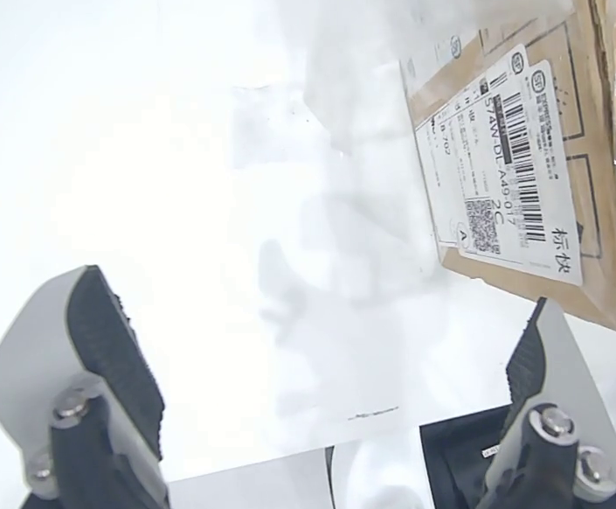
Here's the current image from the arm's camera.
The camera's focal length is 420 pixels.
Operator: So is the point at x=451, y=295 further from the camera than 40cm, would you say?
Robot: No
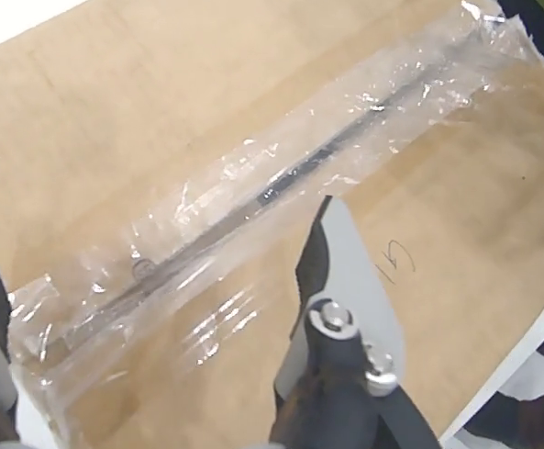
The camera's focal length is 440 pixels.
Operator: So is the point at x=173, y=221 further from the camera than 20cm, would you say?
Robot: No
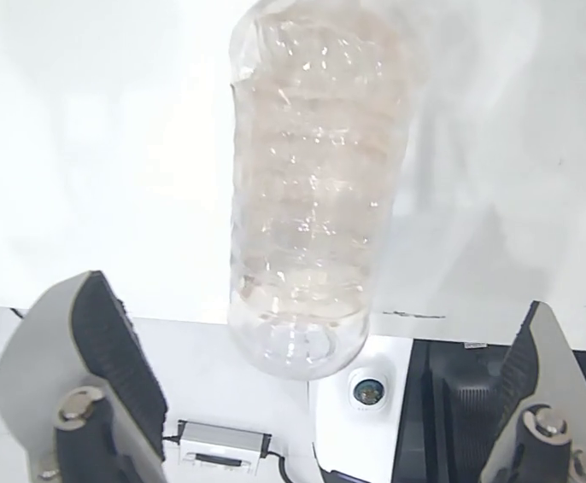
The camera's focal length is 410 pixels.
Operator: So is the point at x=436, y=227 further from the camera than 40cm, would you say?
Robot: No
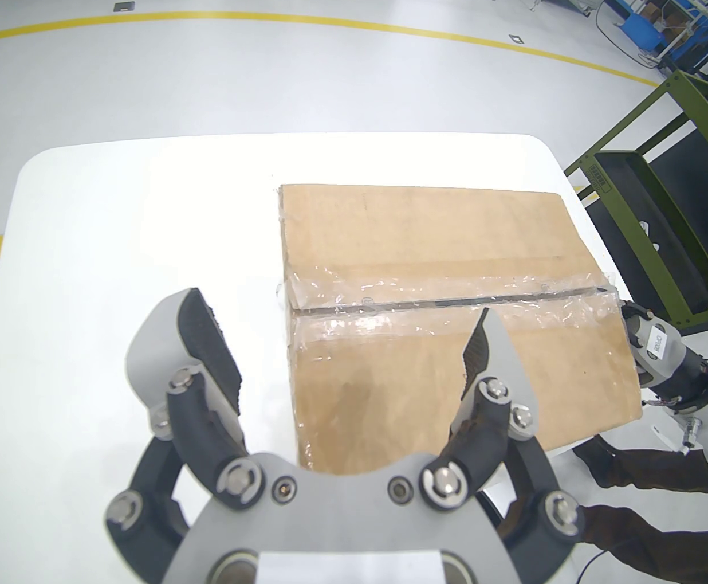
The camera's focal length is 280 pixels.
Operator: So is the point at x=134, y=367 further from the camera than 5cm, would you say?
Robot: Yes
